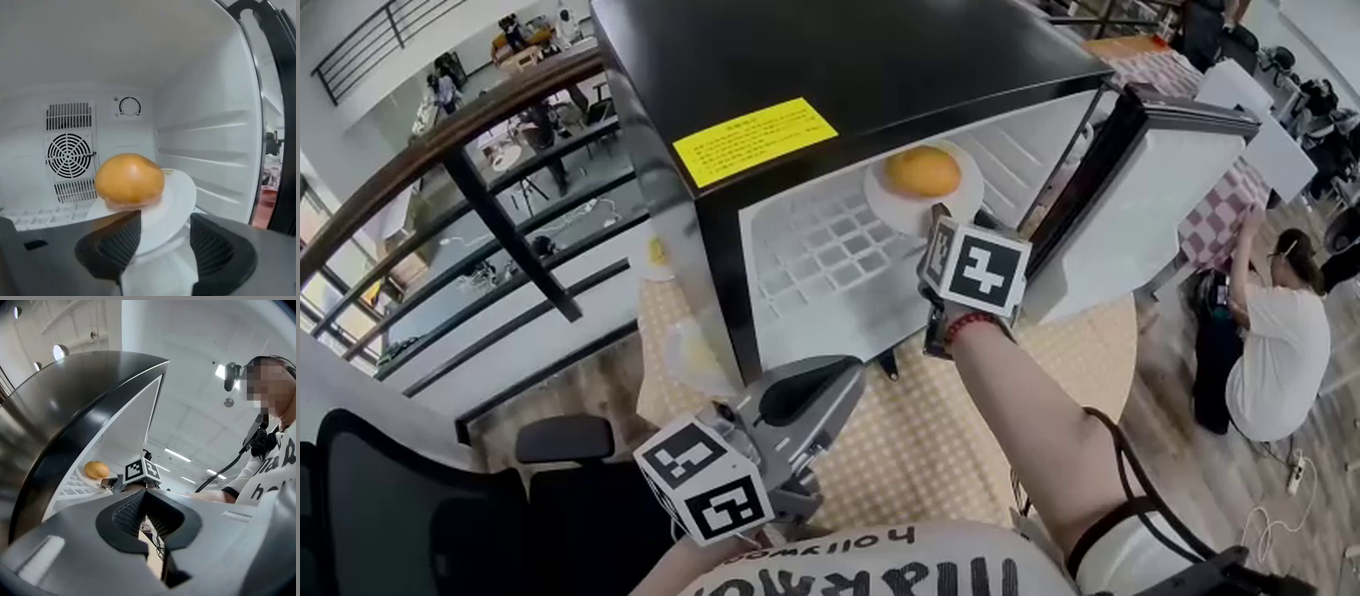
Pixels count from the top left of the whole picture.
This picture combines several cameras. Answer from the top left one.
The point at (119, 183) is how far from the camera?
roughly 11 centimeters
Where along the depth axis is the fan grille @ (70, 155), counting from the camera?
roughly 19 centimeters
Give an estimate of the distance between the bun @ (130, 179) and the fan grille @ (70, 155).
roughly 15 centimeters
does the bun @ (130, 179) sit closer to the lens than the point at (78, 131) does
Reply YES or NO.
YES
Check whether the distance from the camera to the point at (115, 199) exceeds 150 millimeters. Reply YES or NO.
NO
